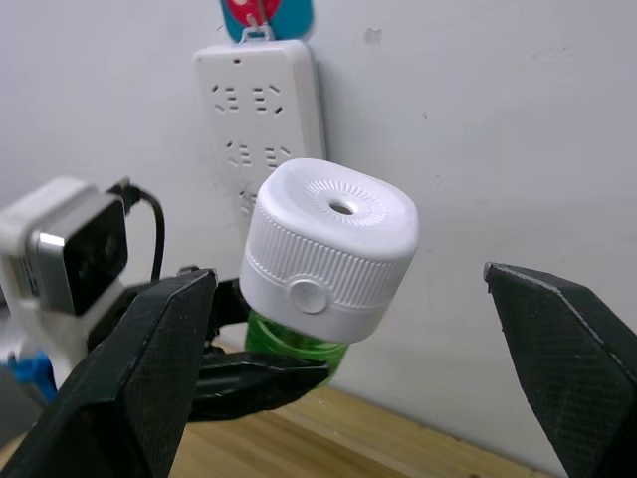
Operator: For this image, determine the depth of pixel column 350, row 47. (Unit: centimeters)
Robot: 24.1
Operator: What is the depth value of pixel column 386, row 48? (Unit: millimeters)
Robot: 232
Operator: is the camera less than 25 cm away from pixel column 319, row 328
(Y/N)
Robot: Y
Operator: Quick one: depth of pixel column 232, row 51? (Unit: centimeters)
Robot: 24.3
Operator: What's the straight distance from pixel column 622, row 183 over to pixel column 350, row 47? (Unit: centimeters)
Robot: 17.3
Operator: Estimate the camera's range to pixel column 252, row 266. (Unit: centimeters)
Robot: 11.7
